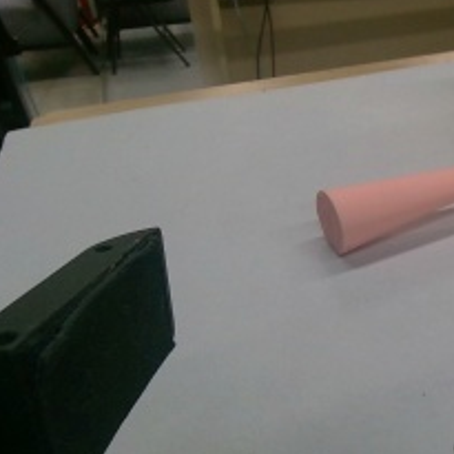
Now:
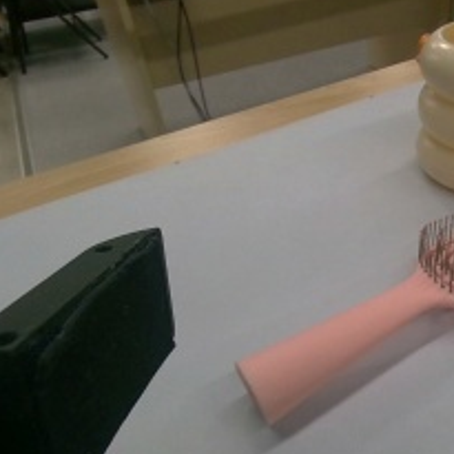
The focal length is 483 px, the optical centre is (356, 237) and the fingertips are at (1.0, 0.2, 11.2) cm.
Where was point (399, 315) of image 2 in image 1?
out of view
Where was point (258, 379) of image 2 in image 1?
[340, 204]
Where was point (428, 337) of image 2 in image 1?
out of view
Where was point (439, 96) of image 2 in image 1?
out of view
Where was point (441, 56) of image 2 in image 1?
out of view
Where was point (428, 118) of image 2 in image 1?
out of view
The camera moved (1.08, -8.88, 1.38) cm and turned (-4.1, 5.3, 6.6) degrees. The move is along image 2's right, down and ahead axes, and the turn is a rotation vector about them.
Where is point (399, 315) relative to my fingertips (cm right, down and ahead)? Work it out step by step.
Same point in image 1: out of view, so can't triangulate
Depth ≈ 23.1 cm
Right of the camera = (x - centre x) × depth / focal length = (399 - 356) × 23.1 / 483 = 2.1 cm
Down from the camera = (y - centre y) × depth / focal length = (315 - 237) × 23.1 / 483 = 3.7 cm
Offset = (right, down, depth) - fingertips = (2.1, 3.7, 23.1) - (1.0, 0.2, 11.2) = (1.1, 3.5, 11.9) cm
If I closed now, would that point be between the fingertips? no
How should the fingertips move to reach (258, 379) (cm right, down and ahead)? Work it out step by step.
Same point in image 1: (340, 204)
Lens distortion: small
Without the rotation = (340, 204) rotated by (4.1, -5.3, -6.6) degrees = (289, 173)
Parallax in y = 173 - 379 = -206 px
Pixels from centre = 173 - 237 = -64 px
Depth = (focal length × move down - pixels from centre × move ahead) / parallax = (483 × (-8.88) - (-64) × 1.38) / (-206) = (-4289.04 - (-88.32)) / (-206) = -4200.72 / (-206) = 20.4 cm
Right of the camera = (x - centre x) × depth / focal length = (258 - 356) × 20.4 / 483 = -4.1 cm
Down from the camera = (y - centre y) × depth / focal length = (379 - 237) × 20.4 / 483 = 6.0 cm
Offset = (right, down, depth) - fingertips = (-4.1, 6.0, 20.4) - (1.0, 0.2, 11.2) = (-5.1, 5.8, 9.2) cm
If I closed now, would that point be between the fingertips? no
